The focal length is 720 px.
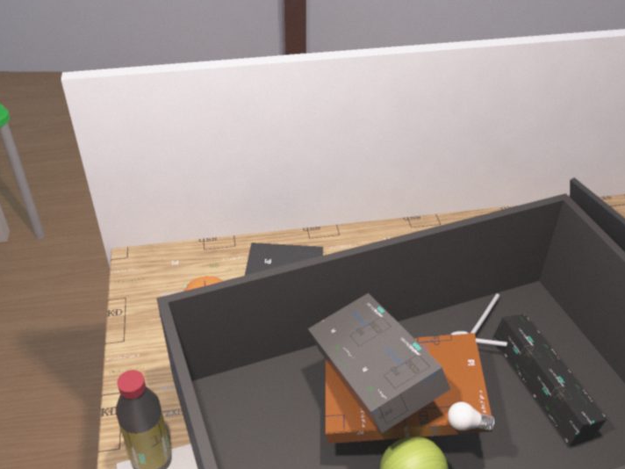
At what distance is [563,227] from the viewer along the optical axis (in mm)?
1056

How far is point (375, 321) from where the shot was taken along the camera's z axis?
906 millimetres

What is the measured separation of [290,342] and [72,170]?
1.79 meters

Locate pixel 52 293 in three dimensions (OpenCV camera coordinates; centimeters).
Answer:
(-77.0, 17.5, 212.7)

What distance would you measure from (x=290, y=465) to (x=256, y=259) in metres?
0.37

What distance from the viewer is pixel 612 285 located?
981 mm

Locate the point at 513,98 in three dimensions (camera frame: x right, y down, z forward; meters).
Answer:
(0.316, -0.214, 1.138)

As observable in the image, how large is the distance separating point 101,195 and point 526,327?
67.3 centimetres

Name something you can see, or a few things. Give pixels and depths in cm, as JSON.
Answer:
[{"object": "bottle", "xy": [142, 425], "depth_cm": 82.6}, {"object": "box", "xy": [379, 362], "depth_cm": 84.2}, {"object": "bulb", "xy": [469, 417], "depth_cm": 81.5}]

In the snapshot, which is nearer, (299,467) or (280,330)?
(299,467)

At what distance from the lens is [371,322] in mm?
907

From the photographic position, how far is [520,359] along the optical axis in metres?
1.00

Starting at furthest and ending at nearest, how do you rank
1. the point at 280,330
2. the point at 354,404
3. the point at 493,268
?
the point at 493,268 > the point at 280,330 > the point at 354,404

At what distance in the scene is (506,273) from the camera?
1107 millimetres

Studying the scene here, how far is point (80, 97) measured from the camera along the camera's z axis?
1014mm

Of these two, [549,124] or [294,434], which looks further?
[549,124]

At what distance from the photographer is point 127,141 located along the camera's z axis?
3.529 feet

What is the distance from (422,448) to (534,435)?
0.631 feet
